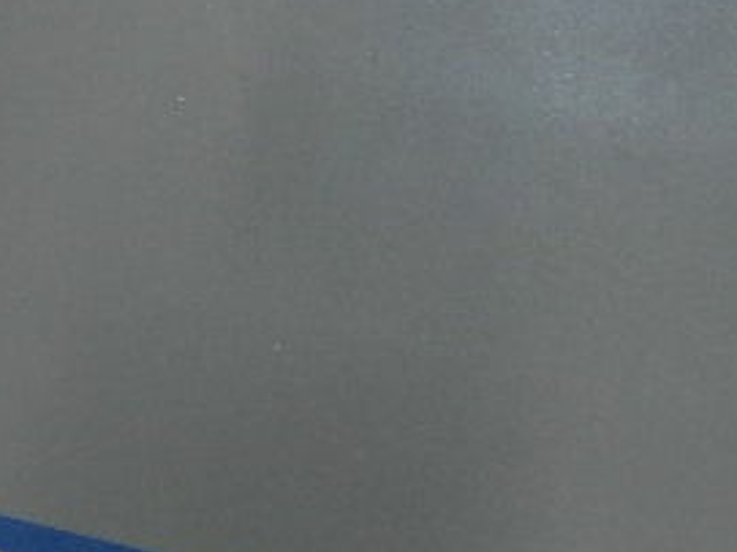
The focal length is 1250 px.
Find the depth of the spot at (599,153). Close to 38.5 cm.
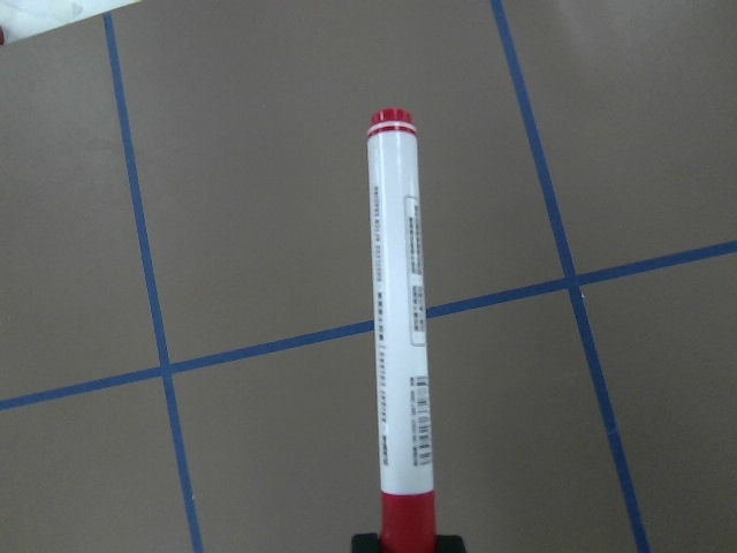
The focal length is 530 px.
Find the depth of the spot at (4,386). Close to 56.7 cm.
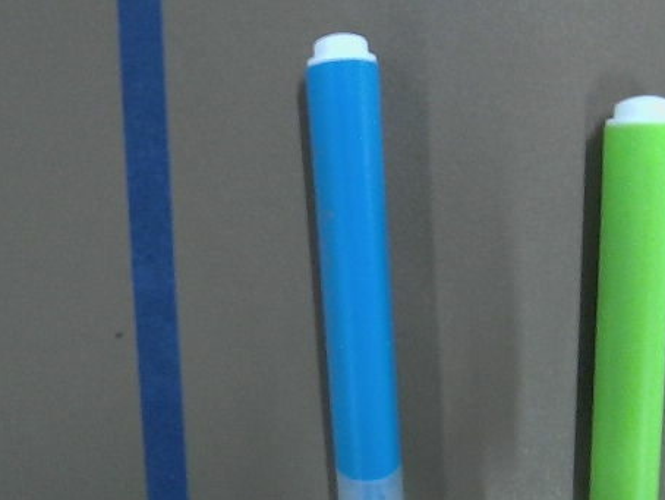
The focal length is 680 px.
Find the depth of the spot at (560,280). Close to 15.9 cm.
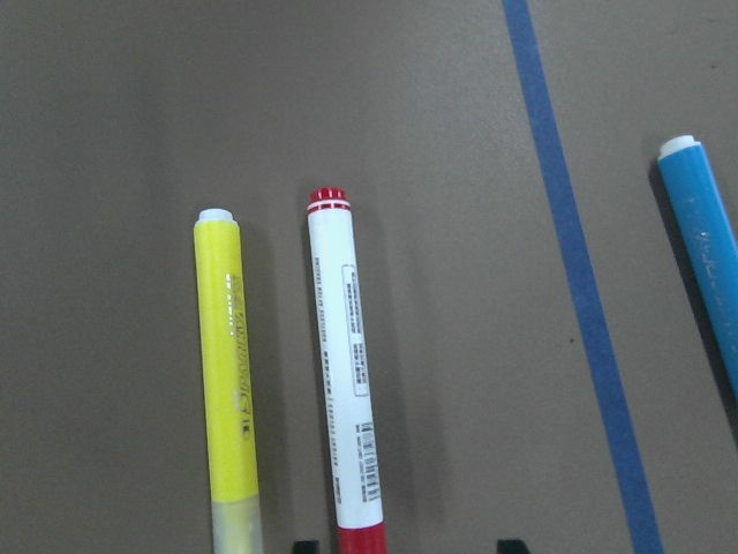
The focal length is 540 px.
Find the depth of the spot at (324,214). Close to 18.6 cm.
